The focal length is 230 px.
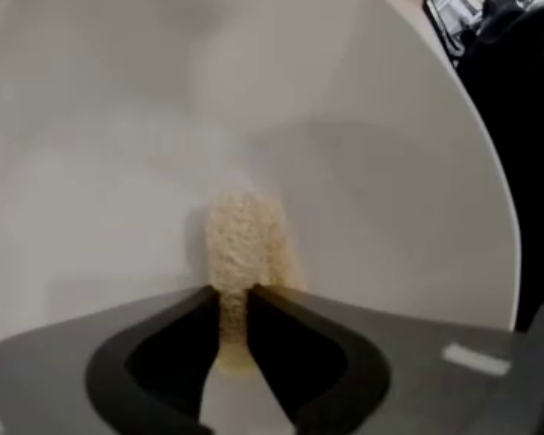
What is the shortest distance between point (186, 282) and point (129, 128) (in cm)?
9.9

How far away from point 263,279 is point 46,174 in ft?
0.446

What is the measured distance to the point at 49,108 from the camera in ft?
0.267

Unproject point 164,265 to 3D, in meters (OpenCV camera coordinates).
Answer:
(-0.061, 0.030, 0.124)

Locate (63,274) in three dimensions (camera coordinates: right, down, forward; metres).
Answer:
(-0.117, 0.039, 0.099)

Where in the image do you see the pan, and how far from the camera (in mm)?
(145,125), 113 mm

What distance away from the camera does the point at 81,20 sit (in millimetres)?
67

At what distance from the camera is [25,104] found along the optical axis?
0.232ft

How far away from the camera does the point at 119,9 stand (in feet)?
0.240

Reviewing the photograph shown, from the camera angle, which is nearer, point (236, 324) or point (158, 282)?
point (236, 324)

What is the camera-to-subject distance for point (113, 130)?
0.346 ft

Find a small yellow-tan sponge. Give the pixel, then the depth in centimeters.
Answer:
(242, 239), 10.7 centimeters

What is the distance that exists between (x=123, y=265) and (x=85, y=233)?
0.095 ft

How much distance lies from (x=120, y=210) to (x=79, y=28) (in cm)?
10.9

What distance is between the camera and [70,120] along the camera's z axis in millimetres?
92

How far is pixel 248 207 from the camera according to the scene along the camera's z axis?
0.109 metres

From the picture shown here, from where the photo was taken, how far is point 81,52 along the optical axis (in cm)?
7.7
